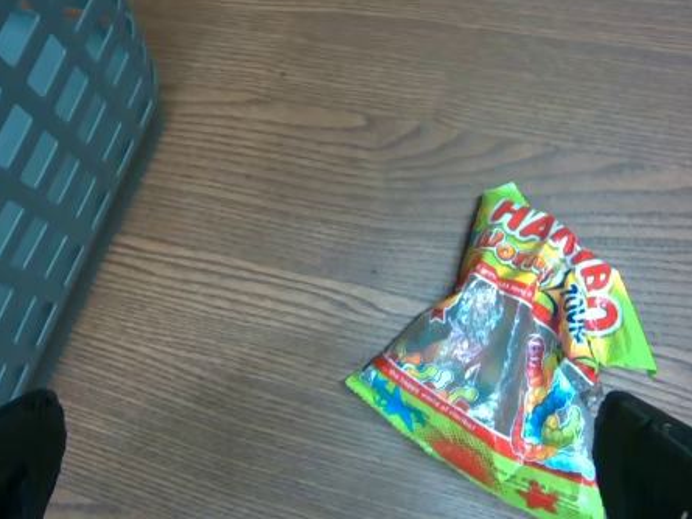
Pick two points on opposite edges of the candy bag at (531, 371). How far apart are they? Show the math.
True size ≈ 13.4 cm
Opposite edges: (459, 469), (609, 267)
Apparent size = √((609 − 459)² + (469 − 267)²) = 252 px
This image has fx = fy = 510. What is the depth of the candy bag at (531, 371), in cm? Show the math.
Depth = focal length × true size ÷ apparent size = 510 × 13.4 ÷ 252 = 27.1 cm
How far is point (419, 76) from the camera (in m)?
0.369
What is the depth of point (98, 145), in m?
0.279
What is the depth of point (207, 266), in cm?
33.9
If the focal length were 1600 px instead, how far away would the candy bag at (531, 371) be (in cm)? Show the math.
Depth = focal length × true size ÷ apparent size = 1600 × 13.4 ÷ 252 = 85.1 cm
